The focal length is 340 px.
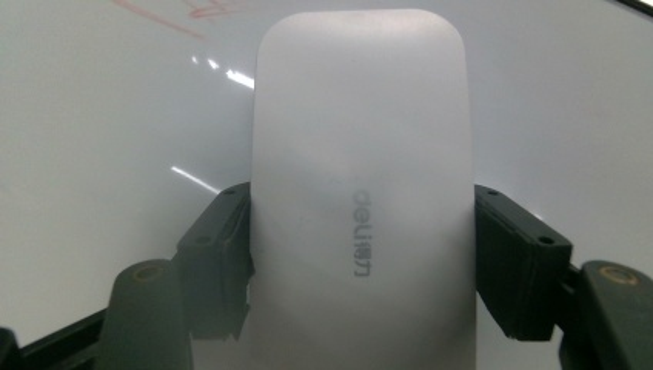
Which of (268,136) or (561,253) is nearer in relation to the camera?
(561,253)

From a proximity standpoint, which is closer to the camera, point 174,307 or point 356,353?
point 174,307

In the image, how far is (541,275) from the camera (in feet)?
0.22

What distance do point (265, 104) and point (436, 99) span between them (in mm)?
46

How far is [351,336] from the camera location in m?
0.09

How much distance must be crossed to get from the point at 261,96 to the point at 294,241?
40mm

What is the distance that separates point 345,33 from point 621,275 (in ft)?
0.27

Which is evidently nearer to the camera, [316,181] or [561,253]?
[561,253]

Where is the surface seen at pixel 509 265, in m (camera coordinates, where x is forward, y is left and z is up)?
(0.074, -0.041, -0.018)

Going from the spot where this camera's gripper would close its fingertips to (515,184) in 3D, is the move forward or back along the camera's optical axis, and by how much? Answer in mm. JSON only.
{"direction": "forward", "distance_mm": 45}

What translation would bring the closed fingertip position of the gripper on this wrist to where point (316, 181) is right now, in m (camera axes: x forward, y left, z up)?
(-0.026, 0.011, 0.007)

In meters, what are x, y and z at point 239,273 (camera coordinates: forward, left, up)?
(0.079, 0.021, -0.021)

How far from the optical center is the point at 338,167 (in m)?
0.09

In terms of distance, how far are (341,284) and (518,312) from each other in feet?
0.13

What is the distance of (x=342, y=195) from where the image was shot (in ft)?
0.28

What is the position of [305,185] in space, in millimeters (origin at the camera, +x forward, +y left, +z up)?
(87, 5, 0)

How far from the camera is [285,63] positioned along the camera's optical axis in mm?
93

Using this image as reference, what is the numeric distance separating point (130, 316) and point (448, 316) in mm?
72

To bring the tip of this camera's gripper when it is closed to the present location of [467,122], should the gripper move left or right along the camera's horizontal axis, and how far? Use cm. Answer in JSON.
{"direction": "right", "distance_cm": 2.9}

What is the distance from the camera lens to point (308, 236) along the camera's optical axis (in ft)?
0.28

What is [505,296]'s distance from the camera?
0.248 feet

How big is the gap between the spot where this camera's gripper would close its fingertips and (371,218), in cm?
2.7

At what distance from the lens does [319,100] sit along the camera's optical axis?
9.0cm

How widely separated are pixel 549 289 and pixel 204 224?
76 mm

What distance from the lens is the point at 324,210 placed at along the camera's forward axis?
86 mm
